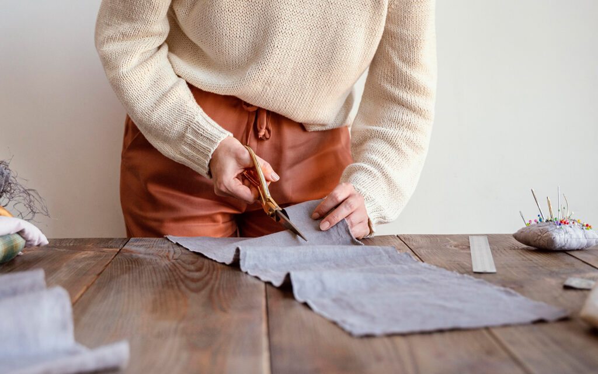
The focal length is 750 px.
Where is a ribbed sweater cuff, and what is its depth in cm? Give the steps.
Location: (202, 144)
Edges: (195, 170), (209, 117)
Size in pixels = sqrt((209 - 195)^2 + (170 - 117)^2) = 55 px
Actual size: about 8.9 cm
Distance from the camera = focal length * actual size / size in pixels = 750 * 8.9 / 55 = 121.4 cm
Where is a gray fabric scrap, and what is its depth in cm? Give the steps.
Location: (371, 281)
Edges: (167, 236), (562, 317)
Size in pixels = sqrt((562 - 167)^2 + (317 - 236)^2) = 403 px
Actual size: about 47.7 cm
Distance from the camera = focal length * actual size / size in pixels = 750 * 47.7 / 403 = 88.8 cm
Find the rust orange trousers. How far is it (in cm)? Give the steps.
Location: (194, 193)
Edges: (120, 200), (350, 142)
Size in pixels = sqrt((350 - 120)^2 + (200 - 142)^2) = 237 px
Actual size: about 42.7 cm
Distance from the camera = focal length * actual size / size in pixels = 750 * 42.7 / 237 = 135.1 cm
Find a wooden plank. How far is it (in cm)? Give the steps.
Location: (176, 312)
Edges: (86, 292), (266, 331)
Size in pixels = sqrt((266 - 86)^2 + (331 - 292)^2) = 184 px
Actual size: about 20.4 cm
Distance from the camera = focal length * actual size / size in pixels = 750 * 20.4 / 184 = 83.2 cm
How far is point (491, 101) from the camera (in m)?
1.741
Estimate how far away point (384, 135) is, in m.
1.317
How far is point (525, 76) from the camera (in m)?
1.736
